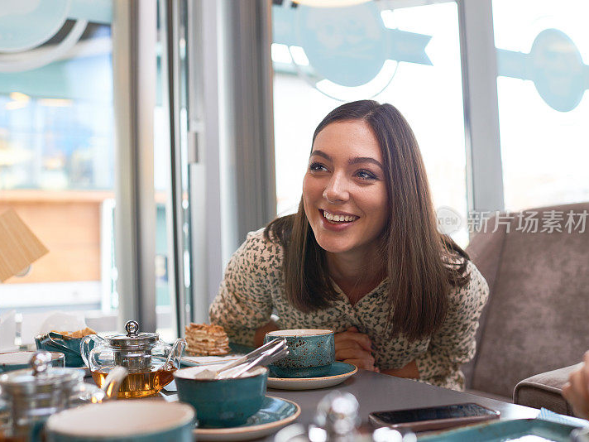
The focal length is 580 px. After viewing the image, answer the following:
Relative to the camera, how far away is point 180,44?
2.65 m

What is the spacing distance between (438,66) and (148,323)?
1.68m

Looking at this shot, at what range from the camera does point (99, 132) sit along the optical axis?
254 centimetres

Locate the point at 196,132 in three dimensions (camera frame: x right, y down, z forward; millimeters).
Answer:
(-436, -396, 2576)

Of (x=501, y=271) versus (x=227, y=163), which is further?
(x=227, y=163)

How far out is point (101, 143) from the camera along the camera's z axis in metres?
2.54

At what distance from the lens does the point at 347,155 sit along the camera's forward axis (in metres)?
1.27

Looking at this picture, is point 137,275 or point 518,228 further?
point 137,275

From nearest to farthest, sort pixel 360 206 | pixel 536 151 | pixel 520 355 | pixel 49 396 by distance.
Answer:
pixel 49 396, pixel 360 206, pixel 520 355, pixel 536 151

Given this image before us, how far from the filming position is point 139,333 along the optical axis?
2.93 ft

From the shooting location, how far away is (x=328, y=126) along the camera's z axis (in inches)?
52.9

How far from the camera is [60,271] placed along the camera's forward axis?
2529 mm

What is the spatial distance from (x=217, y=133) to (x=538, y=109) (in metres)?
1.33

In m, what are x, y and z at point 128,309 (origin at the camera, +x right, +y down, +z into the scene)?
(-0.72, 0.38, 2.52)

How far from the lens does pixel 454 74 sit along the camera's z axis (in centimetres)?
249

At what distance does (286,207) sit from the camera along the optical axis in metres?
2.54

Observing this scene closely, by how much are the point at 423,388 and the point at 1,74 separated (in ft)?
7.28

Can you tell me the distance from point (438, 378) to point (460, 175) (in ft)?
3.92

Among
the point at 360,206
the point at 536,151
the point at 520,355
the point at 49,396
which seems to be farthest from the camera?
the point at 536,151

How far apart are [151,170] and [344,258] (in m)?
1.42

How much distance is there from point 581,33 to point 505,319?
123 centimetres

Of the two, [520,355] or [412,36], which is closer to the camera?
[520,355]

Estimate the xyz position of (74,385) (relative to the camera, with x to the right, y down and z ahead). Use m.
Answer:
(-0.20, 0.15, 0.53)
